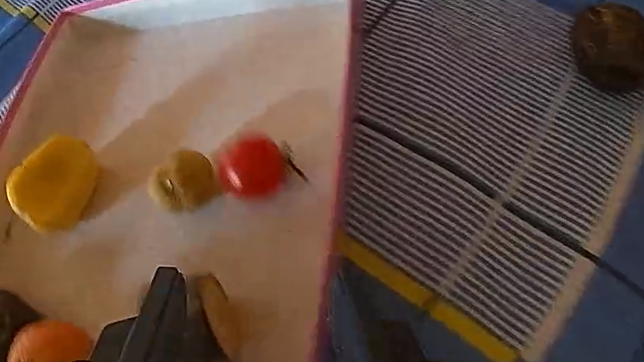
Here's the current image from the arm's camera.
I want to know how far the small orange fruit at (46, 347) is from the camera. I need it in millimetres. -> 156mm
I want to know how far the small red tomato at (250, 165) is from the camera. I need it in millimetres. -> 184mm
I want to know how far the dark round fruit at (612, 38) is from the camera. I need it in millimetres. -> 159mm
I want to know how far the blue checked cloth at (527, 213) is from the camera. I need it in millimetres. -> 160mm
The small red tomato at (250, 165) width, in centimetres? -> 2.7cm
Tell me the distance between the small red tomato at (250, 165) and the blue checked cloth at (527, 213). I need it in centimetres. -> 10.5cm
